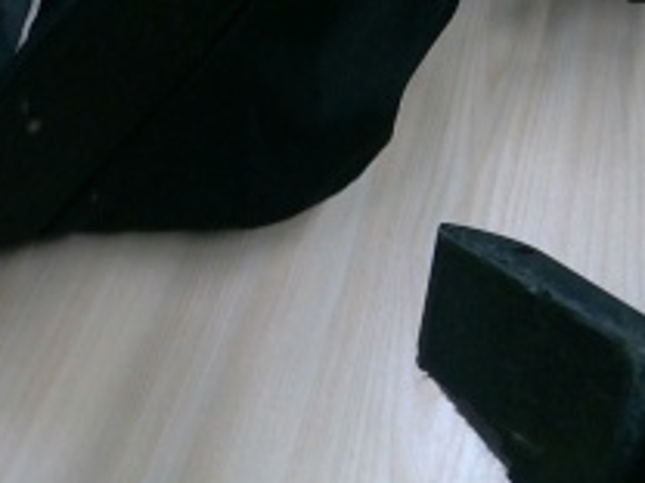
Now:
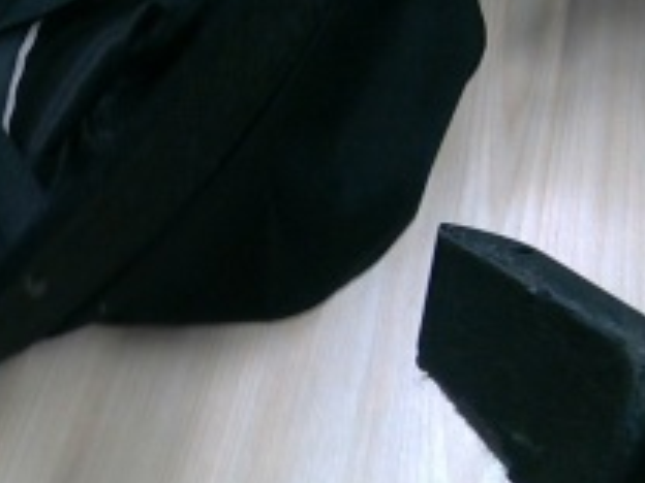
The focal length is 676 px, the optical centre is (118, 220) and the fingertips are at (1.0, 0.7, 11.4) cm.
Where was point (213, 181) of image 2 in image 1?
[199, 74]
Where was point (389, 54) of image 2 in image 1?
out of view
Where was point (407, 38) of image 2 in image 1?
out of view
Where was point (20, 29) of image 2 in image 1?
out of view
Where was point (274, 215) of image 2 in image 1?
[256, 118]
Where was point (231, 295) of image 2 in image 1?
[212, 191]
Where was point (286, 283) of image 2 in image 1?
[265, 185]
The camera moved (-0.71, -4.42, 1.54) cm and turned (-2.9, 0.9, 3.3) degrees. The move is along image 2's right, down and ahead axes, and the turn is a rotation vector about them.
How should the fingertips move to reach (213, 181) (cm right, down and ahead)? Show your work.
Match in image 1: (199, 74)
Lens distortion: small
Without the rotation = (199, 74) rotated by (2.9, -0.9, -3.3) degrees = (180, 34)
Disparity in y = 34 − 181 = -147 px
Pixels from centre = 34 − 220 = -186 px
Depth = (focal length × move down − pixels from centre × move ahead) ÷ disparity = (676 × (-4.42) − (-186) × 1.54) ÷ (-147) = (-2987.92 − (-286.44)) ÷ (-147) = -2701.48 ÷ (-147) = 18.4 cm
Right of the camera = (x − centre x) × depth ÷ focal length = (213 − 118) × 18.4 ÷ 676 = 2.6 cm
Down from the camera = (y − centre y) × depth ÷ focal length = (181 − 220) × 18.4 ÷ 676 = -1.1 cm
Offset = (right, down, depth) − fingertips = (2.6, -1.1, 18.4) − (1.0, 0.7, 11.4) = (1.6, -1.8, 7.0) cm
Between the fingers? no
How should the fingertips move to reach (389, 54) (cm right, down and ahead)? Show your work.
Match in image 1: out of view, so can't triangulate
Estimated depth ≈ 21.1 cm
Right of the camera = (x − centre x) × depth ÷ focal length = (389 − 118) × 21.1 ÷ 676 = 8.5 cm
Down from the camera = (y − centre y) × depth ÷ focal length = (54 − 220) × 21.1 ÷ 676 = -5.2 cm
Offset = (right, down, depth) − fingertips = (8.5, -5.2, 21.1) − (1.0, 0.7, 11.4) = (7.5, -5.9, 9.7) cm
Between the fingers? no
